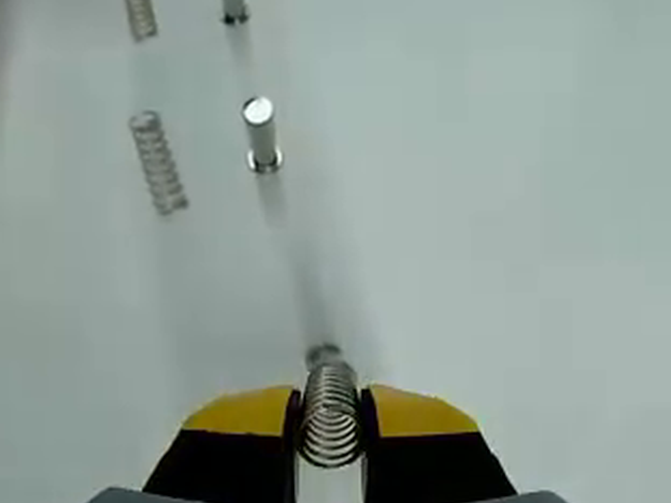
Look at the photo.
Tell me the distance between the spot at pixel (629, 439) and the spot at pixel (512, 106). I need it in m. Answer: 0.214 metres
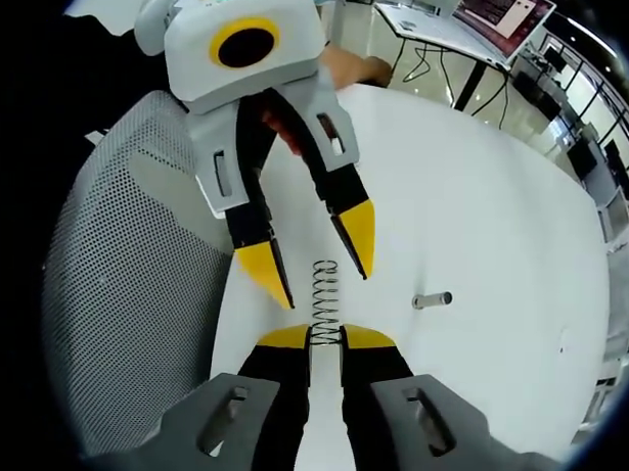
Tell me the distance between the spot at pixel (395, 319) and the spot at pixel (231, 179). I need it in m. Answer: 0.197 metres
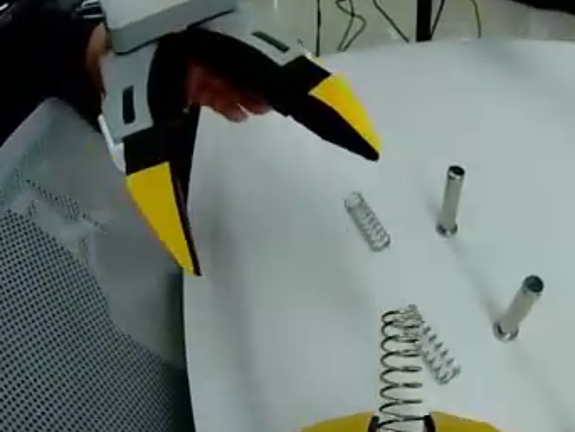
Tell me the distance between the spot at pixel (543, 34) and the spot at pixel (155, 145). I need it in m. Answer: 3.837 metres
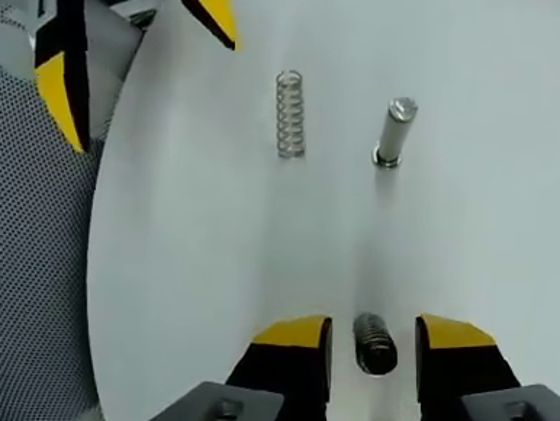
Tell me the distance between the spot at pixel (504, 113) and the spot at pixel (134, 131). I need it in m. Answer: 0.261 metres
